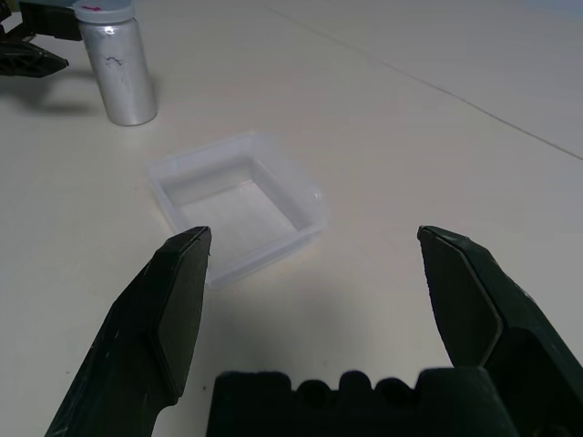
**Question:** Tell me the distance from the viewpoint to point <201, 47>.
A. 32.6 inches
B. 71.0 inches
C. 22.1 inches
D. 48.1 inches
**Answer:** C.

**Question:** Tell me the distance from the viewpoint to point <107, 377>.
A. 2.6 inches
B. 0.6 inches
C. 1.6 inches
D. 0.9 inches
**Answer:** A.

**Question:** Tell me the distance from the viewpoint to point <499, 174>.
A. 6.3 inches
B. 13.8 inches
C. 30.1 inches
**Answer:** B.

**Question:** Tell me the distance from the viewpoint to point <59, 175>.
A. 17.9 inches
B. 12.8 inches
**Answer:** B.

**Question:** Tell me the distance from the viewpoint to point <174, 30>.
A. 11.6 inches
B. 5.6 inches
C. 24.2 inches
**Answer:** C.

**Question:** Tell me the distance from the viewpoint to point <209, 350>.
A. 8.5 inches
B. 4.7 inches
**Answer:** A.

